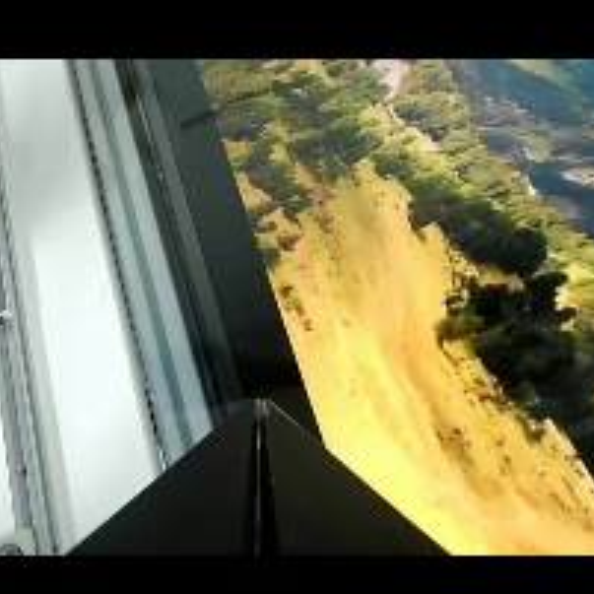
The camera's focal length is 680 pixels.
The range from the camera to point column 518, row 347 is 0.409 metres.
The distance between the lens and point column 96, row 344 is 0.506 metres.
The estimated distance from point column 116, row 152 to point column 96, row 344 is 0.178 metres.
